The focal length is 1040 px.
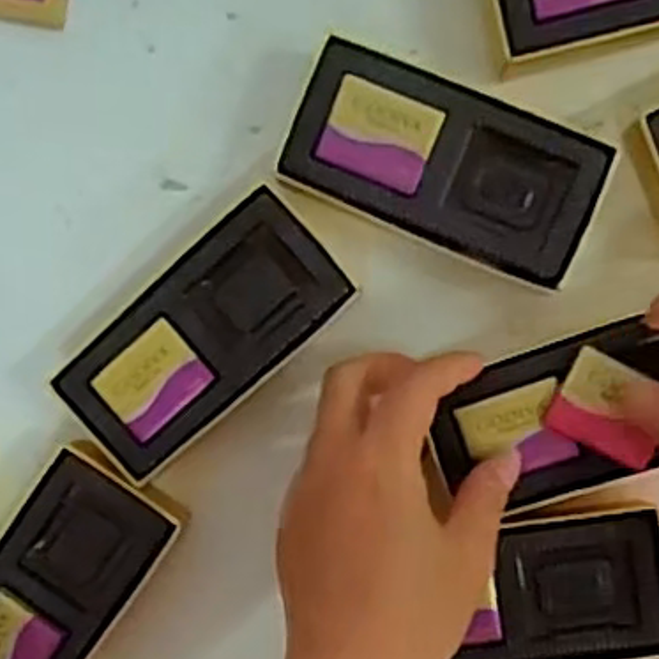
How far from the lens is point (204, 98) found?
0.426 metres

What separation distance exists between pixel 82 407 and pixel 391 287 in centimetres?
13.1

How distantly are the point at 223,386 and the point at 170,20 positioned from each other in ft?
0.485

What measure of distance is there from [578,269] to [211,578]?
0.638ft

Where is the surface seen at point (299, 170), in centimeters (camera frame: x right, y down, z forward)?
(-1.2, -5.7, 39.4)

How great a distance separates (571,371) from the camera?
1.245 feet

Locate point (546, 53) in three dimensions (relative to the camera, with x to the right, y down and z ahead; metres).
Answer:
(0.076, -0.096, 0.391)

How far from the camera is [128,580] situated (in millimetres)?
394

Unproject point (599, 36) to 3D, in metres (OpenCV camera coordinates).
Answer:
(0.095, -0.101, 0.392)

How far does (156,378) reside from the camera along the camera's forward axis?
39.2cm

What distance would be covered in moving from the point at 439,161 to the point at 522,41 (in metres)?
0.050

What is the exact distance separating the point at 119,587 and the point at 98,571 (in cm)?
1.0

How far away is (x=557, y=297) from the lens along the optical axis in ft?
1.381

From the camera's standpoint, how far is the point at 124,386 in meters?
0.395

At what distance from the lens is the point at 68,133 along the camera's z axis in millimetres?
430

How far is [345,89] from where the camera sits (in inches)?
15.47

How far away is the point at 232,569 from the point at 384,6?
23.2 centimetres

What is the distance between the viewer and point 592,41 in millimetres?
392
